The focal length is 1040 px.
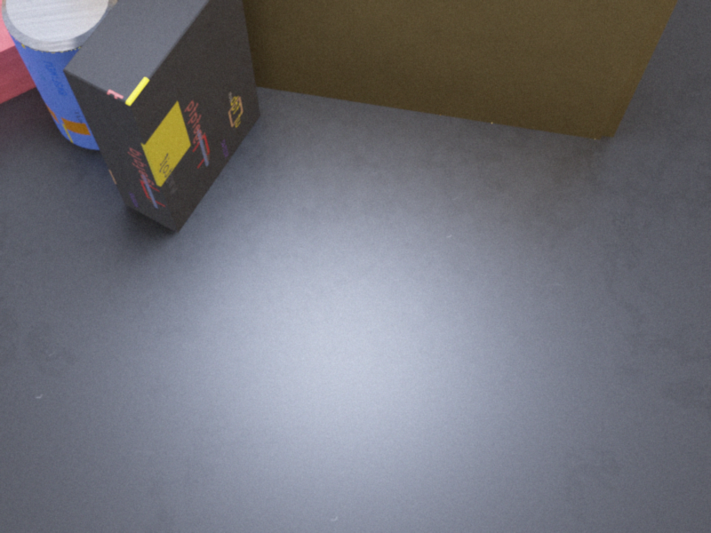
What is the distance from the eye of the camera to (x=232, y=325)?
0.643m

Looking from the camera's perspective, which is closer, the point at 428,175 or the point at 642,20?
the point at 642,20

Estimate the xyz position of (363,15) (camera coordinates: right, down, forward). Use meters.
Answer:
(0.005, -0.148, 0.612)

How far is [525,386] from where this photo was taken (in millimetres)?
628

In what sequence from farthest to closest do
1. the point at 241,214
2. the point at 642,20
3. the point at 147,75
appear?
the point at 241,214, the point at 642,20, the point at 147,75

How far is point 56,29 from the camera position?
580 millimetres

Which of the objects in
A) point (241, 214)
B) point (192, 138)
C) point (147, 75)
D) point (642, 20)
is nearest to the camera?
point (147, 75)

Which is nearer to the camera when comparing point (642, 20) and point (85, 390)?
point (642, 20)

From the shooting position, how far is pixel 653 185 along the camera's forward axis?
0.680 m

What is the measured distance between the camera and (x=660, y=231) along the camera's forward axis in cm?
66.8

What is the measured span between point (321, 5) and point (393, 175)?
0.126 meters

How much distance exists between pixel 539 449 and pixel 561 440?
15 millimetres

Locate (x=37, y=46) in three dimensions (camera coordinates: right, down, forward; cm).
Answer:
(-17.7, -12.3, 57.9)

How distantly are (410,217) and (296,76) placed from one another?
4.76 inches

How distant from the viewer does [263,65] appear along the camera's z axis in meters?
0.682

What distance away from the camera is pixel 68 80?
21.09 inches

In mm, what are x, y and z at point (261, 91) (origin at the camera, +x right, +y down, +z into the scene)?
(-64, -119, 707)

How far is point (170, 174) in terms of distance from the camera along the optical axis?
1.996ft

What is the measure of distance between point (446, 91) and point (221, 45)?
6.27 inches

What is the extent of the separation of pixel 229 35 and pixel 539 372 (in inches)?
10.69

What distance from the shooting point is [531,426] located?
0.619 meters

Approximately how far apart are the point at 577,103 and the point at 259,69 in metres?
0.208

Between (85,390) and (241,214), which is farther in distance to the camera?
(241,214)
